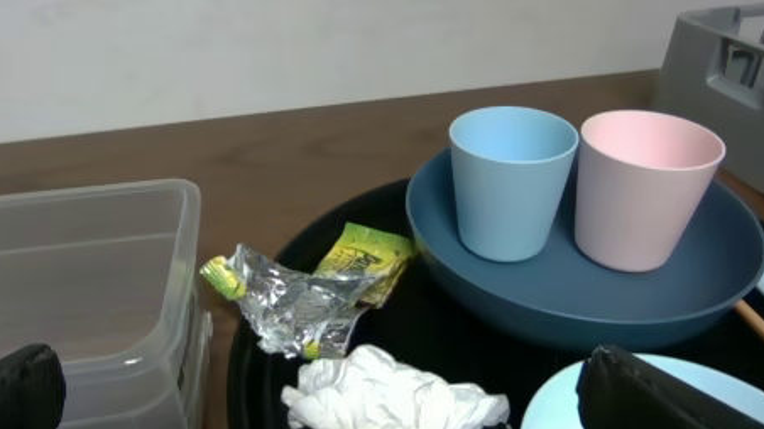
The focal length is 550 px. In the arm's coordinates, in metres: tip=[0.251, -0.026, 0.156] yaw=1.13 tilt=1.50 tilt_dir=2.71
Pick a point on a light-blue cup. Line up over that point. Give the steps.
Light-blue cup: at (514, 144)
Spot straight below the gripper: below the image
Error right in the image ≈ 0.120 m
Error up in the image ≈ 0.259 m
Image right, in the arm's axes = (cos(yaw), sin(yaw)) = (cos(1.13), sin(1.13)) = (0.427, 0.904)
Image up, in the arm's axes = (-sin(yaw), cos(yaw)) = (-0.904, 0.427)
Move = error right × image right + error up × image up = 0.120 × (0.427, 0.904) + 0.259 × (-0.904, 0.427) = (-0.183, 0.219) m
Target = tip + move = (0.251, -0.026) + (-0.183, 0.219) = (0.068, 0.193) m
Distance to move = √((-0.183)² + 0.219²) = 0.285 m
Lined up to begin with (within 0.02 m)? 0.285 ≥ 0.02, so no
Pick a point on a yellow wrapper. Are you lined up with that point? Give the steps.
Yellow wrapper: at (367, 254)
Spot straight below the gripper: below the image
Error right in the image ≈ 0.020 m
Error up in the image ≈ 0.232 m
Image right, in the arm's axes = (cos(yaw), sin(yaw)) = (cos(1.13), sin(1.13)) = (0.427, 0.904)
Image up, in the arm's axes = (-sin(yaw), cos(yaw)) = (-0.904, 0.427)
Move = error right × image right + error up × image up = 0.020 × (0.427, 0.904) + 0.232 × (-0.904, 0.427) = (-0.201, 0.117) m
Target = tip + move = (0.251, -0.026) + (-0.201, 0.117) = (0.050, 0.091) m
Distance to move = √((-0.201)² + 0.117²) = 0.233 m
Lined up (within 0.02 m)? 0.233 ≥ 0.02, so no
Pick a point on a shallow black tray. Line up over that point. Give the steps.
Shallow black tray: at (420, 330)
Spot straight below the gripper: below the image
Error right in the image ≈ 0.047 m
Error up in the image ≈ 0.168 m
Image right, in the arm's axes = (cos(yaw), sin(yaw)) = (cos(1.13), sin(1.13)) = (0.427, 0.904)
Image up, in the arm's axes = (-sin(yaw), cos(yaw)) = (-0.904, 0.427)
Move = error right × image right + error up × image up = 0.047 × (0.427, 0.904) + 0.168 × (-0.904, 0.427) = (-0.132, 0.114) m
Target = tip + move = (0.251, -0.026) + (-0.132, 0.114) = (0.119, 0.088) m
Distance to move = √((-0.132)² + 0.114²) = 0.174 m
Lined up to begin with (within 0.02 m)? 0.174 ≥ 0.02, so no
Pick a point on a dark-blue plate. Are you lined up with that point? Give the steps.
Dark-blue plate: at (533, 287)
Spot straight below the gripper: below the image
Error right in the image ≈ 0.120 m
Error up in the image ≈ 0.195 m
Image right, in the arm's axes = (cos(yaw), sin(yaw)) = (cos(1.13), sin(1.13)) = (0.427, 0.904)
Image up, in the arm's axes = (-sin(yaw), cos(yaw)) = (-0.904, 0.427)
Move = error right × image right + error up × image up = 0.120 × (0.427, 0.904) + 0.195 × (-0.904, 0.427) = (-0.125, 0.192) m
Target = tip + move = (0.251, -0.026) + (-0.125, 0.192) = (0.126, 0.166) m
Distance to move = √((-0.125)² + 0.192²) = 0.229 m
Lined up (within 0.02 m)? 0.229 ≥ 0.02, so no
